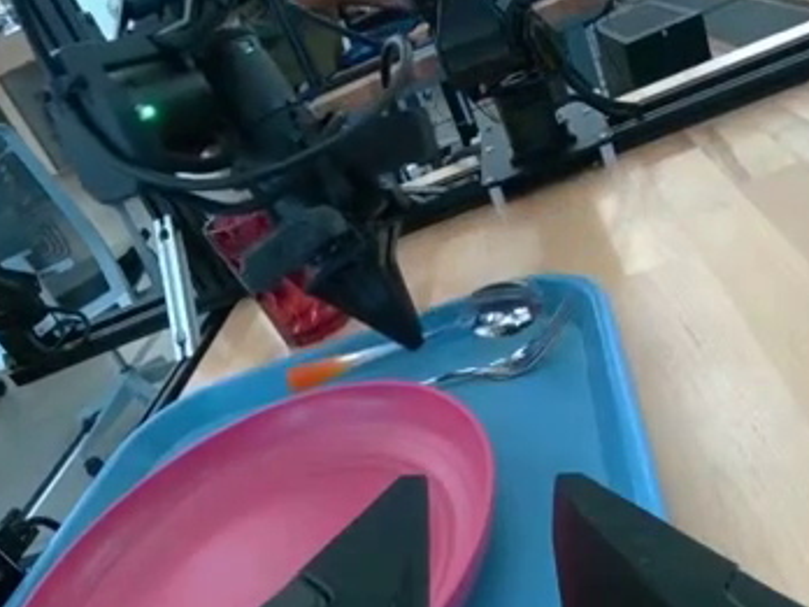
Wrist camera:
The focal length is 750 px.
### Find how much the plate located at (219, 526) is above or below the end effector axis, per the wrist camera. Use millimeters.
Down: 169 millimetres

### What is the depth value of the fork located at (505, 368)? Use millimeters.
452 millimetres

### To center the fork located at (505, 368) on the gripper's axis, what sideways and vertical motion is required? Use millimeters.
Right: 32 millimetres, down: 98 millimetres

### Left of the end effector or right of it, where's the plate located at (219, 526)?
Left

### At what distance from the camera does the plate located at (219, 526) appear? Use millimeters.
418 millimetres

